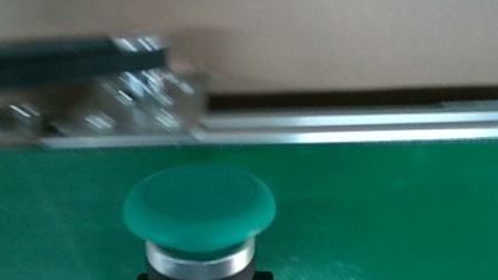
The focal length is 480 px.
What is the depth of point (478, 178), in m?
0.173
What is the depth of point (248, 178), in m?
0.136
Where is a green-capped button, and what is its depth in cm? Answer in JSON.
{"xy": [195, 207], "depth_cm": 12.2}
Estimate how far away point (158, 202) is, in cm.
12.4
